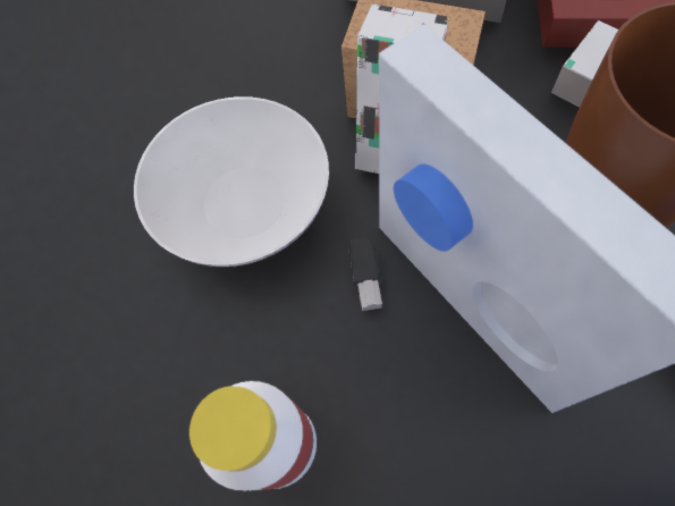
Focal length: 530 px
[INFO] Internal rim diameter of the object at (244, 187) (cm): 11
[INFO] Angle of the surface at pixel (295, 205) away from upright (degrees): 54
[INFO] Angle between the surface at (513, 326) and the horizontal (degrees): 90
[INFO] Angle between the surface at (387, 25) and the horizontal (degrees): 11
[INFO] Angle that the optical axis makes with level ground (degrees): 66
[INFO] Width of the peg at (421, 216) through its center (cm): 4
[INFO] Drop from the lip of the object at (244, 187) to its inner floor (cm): 3
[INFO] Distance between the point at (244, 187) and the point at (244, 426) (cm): 18
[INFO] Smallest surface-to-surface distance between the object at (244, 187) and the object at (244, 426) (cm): 7
